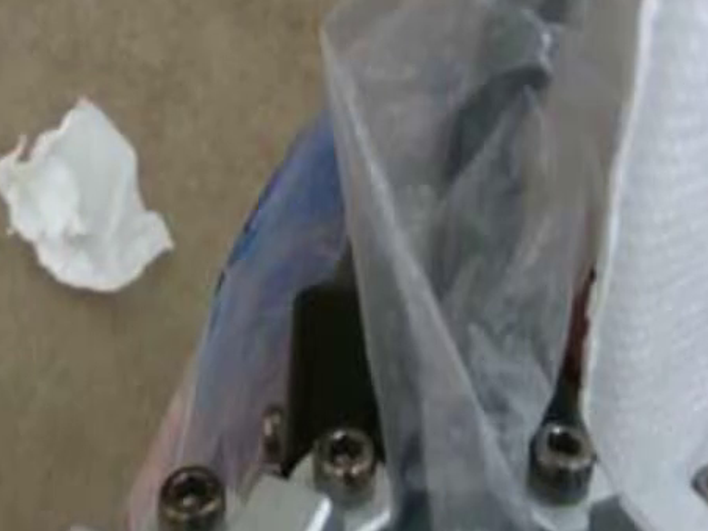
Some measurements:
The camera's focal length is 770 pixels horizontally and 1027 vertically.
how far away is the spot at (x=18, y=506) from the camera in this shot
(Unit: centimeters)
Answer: Maybe 42.1 cm.
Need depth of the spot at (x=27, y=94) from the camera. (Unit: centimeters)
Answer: I'd estimate 51.7 cm.
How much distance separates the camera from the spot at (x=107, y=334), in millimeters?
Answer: Close to 472 mm.
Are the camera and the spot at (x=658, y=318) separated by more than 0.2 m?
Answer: No.
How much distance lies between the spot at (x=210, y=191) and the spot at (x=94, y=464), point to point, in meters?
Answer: Just about 0.162 m.
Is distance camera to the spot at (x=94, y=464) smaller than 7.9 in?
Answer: No.
